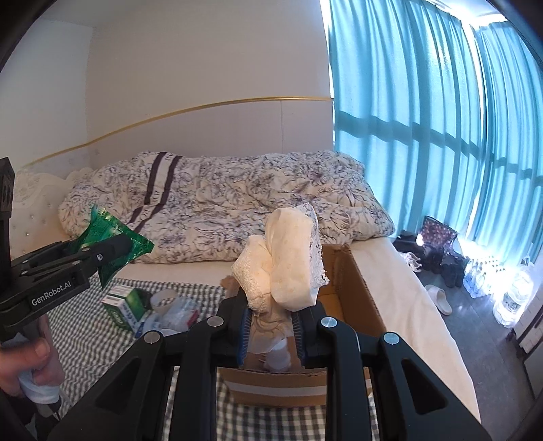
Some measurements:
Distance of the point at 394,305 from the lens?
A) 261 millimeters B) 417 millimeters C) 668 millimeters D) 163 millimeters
B)
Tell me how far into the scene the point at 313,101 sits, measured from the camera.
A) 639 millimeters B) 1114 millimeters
B)
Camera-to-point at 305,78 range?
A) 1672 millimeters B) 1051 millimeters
B)
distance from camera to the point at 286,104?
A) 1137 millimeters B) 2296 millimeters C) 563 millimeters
A)
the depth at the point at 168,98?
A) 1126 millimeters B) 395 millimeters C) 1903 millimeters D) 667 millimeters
A)
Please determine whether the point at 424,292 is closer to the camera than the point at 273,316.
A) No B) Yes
A)
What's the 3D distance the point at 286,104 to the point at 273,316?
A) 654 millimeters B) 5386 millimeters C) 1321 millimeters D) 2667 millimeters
C)
